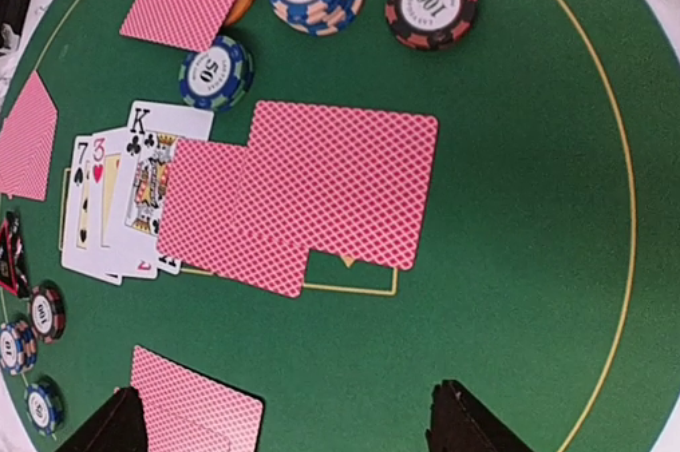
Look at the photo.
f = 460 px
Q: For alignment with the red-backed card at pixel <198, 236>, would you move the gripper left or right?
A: left
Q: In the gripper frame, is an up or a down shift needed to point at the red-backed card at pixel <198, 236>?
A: down
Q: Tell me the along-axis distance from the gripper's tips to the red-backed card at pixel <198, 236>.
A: 13.3 cm
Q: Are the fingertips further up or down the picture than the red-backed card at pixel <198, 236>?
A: down
